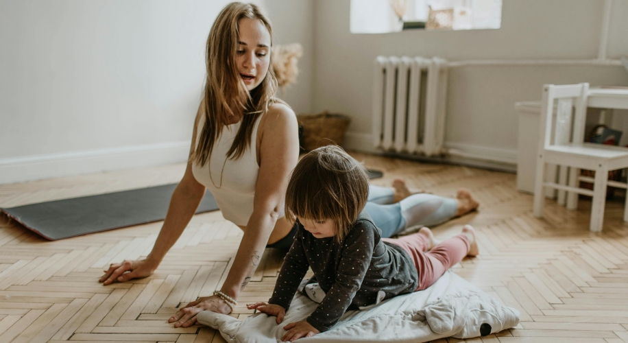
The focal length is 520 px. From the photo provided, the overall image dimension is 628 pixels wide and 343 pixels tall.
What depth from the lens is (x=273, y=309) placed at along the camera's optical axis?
4.71 ft

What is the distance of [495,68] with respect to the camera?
11.7ft

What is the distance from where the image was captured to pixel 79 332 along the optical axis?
1.44 meters

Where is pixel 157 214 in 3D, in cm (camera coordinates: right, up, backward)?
(-77, -21, -256)

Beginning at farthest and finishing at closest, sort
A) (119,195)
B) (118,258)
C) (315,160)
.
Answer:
(119,195) → (118,258) → (315,160)

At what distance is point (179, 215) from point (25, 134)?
6.50 feet

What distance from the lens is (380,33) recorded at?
4168 millimetres

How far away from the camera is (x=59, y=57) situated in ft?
10.7

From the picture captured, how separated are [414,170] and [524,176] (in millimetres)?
849

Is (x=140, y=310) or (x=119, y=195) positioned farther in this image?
(x=119, y=195)

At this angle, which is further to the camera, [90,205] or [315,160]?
[90,205]

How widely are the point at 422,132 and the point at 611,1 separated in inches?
59.2

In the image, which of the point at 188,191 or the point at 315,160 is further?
the point at 188,191

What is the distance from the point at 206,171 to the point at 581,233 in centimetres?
171

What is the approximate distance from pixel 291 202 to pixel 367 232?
212mm

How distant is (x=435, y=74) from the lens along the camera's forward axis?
3693mm

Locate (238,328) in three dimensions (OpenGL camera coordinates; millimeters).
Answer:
(-196, -411, -1371)

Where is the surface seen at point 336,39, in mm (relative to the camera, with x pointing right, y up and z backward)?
(197, 1134, -4508)

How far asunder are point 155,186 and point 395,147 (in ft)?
6.04

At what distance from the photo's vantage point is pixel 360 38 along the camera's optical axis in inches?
170

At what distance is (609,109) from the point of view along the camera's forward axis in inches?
116

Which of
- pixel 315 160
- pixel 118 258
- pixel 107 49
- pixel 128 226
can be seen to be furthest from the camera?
pixel 107 49

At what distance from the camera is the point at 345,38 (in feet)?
14.5
